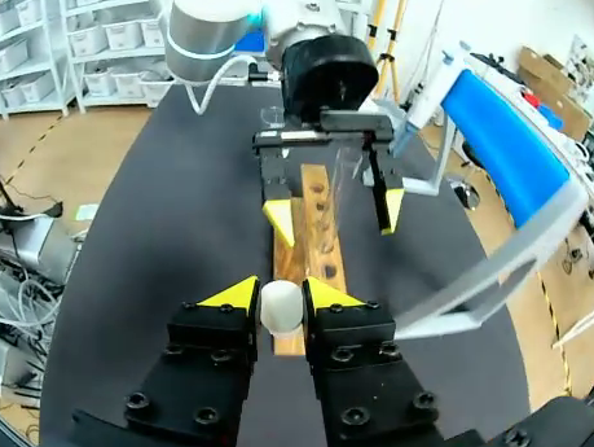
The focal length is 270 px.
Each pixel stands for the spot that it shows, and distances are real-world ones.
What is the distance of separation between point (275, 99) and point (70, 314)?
2.187 feet

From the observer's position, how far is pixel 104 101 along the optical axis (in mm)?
1713

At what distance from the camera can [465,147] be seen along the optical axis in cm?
153.2

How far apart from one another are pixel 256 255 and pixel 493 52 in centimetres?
325.4

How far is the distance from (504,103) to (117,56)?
88.79 inches

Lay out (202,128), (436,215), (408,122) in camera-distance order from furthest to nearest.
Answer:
(202,128), (436,215), (408,122)

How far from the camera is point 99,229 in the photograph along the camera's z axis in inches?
13.75

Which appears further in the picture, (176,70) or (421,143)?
(421,143)

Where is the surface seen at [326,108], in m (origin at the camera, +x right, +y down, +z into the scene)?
(0.027, -0.100, 0.224)

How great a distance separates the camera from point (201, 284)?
1.108 ft

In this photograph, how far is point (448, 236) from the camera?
446 mm

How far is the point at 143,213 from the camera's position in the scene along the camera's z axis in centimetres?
38.7

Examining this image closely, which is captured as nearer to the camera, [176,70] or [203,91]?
[176,70]

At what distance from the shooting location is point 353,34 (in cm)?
182.4

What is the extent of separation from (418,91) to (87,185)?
2.878 meters

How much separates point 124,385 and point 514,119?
1.711 ft

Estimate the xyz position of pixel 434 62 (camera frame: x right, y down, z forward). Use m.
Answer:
(1.392, -1.512, 2.103)

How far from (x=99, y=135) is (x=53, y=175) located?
503 mm

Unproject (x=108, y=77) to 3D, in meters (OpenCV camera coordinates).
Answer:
(-1.538, -1.122, 1.580)

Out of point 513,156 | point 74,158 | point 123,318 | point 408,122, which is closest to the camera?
point 513,156

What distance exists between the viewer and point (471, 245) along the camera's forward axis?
1.434 ft

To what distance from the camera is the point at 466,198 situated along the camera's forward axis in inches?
67.21

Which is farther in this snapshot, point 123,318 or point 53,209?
point 53,209
